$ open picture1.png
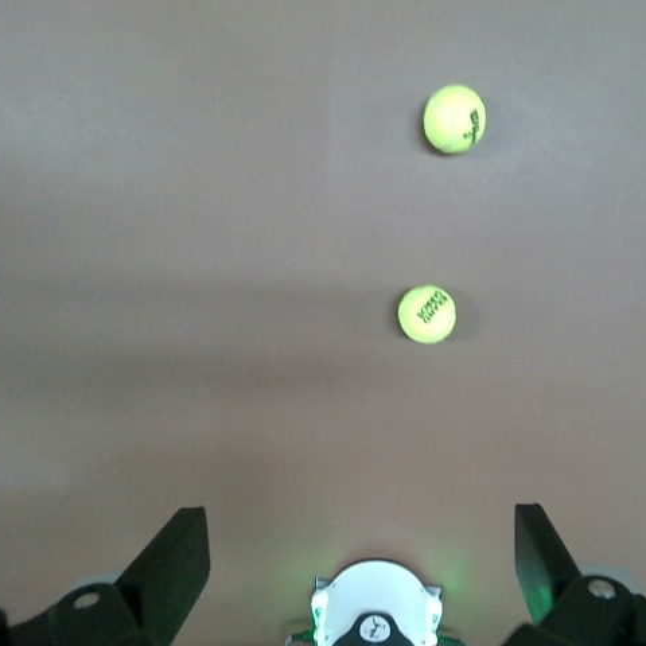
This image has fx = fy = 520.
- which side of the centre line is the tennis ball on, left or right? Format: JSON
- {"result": "right"}
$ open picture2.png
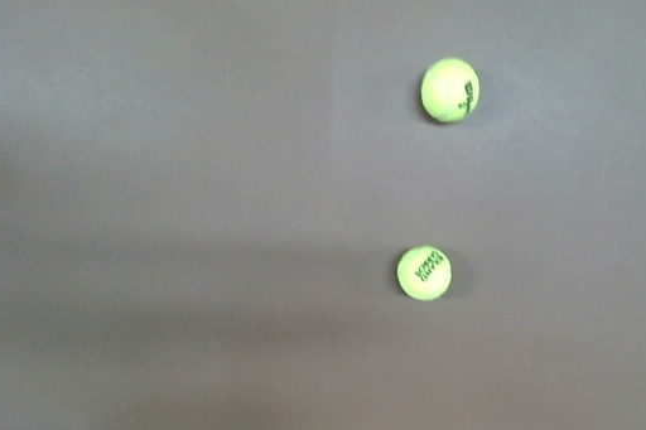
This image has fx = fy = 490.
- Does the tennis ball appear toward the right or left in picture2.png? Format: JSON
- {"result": "right"}
